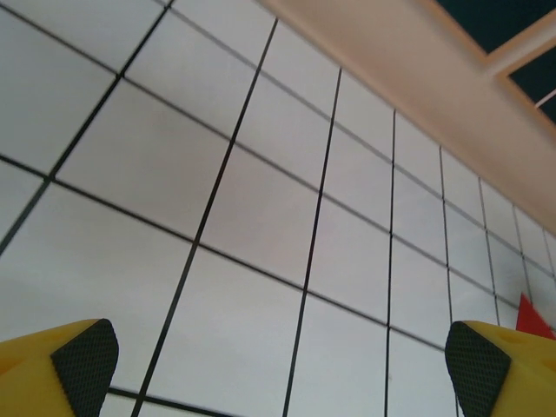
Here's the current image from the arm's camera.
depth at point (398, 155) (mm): 441
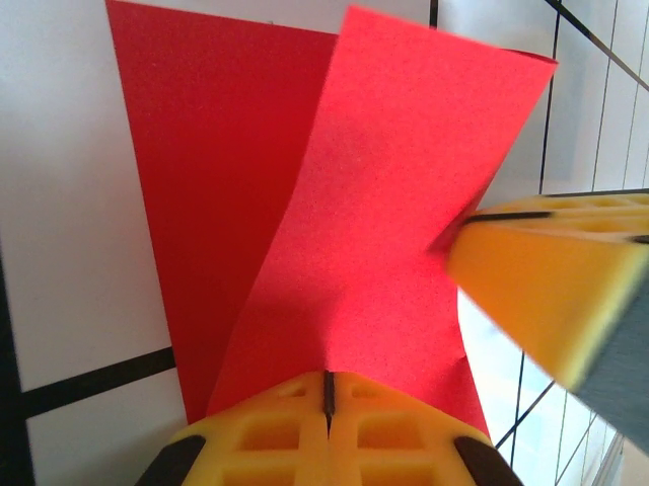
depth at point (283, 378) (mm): 83
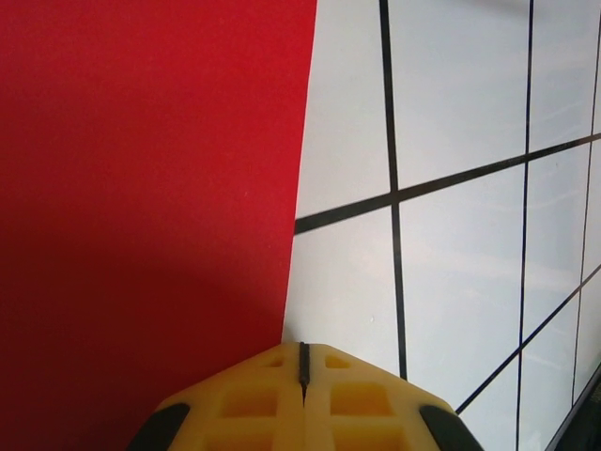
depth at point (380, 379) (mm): 73
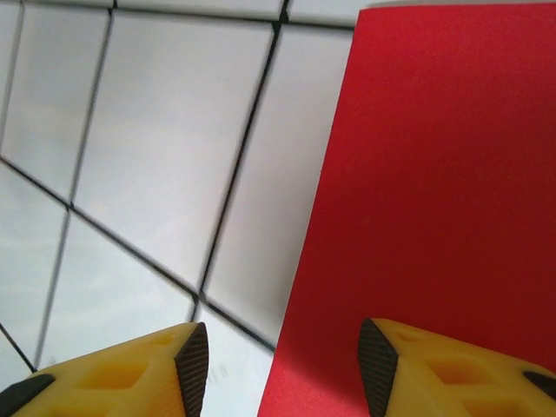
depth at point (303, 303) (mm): 102
